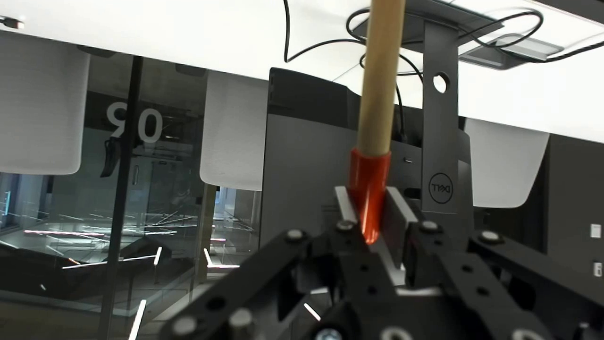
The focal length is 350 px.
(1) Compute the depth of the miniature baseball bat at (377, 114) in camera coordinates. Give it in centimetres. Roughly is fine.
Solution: 16 cm.
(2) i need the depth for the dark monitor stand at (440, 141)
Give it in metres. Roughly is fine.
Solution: 0.63 m.
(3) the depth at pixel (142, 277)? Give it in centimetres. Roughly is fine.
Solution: 490 cm.
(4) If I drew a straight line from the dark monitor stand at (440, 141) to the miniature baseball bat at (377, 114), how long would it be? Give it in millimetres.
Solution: 521 mm.
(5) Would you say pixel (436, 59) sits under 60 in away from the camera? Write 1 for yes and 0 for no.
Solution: 1
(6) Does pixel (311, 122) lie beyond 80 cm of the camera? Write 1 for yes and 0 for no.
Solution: 0
